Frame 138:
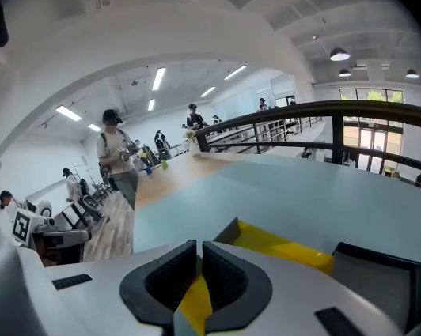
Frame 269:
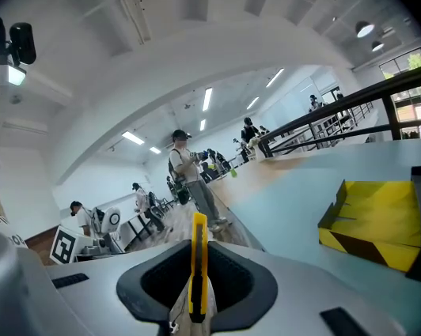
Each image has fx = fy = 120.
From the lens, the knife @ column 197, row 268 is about 3 inches away.
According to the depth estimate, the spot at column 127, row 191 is 131 inches from the camera.
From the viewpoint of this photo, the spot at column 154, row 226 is 126 inches away.
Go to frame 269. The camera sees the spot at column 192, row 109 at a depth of 165 inches.
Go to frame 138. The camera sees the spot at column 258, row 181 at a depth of 18 inches.
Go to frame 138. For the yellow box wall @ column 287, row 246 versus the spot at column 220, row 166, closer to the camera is the yellow box wall @ column 287, row 246.
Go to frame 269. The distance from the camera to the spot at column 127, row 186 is 137 inches.
